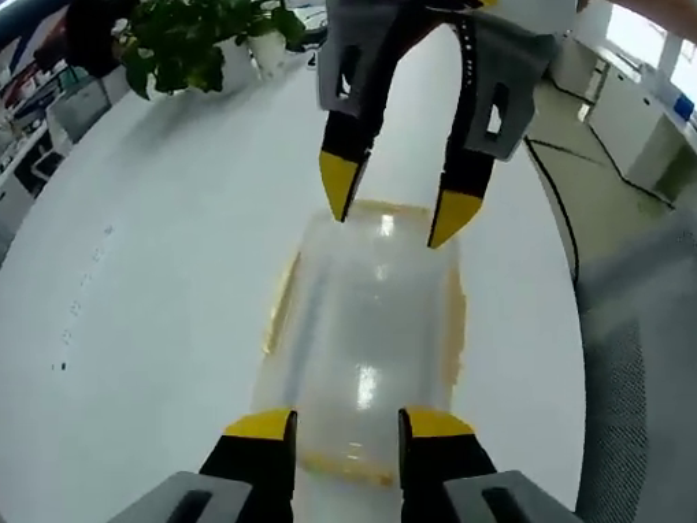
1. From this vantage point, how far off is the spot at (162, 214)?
Approx. 337 millimetres
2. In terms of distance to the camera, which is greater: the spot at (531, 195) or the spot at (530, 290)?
The spot at (531, 195)
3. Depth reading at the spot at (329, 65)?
Approx. 107 millimetres
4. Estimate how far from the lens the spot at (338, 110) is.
Approx. 121 millimetres
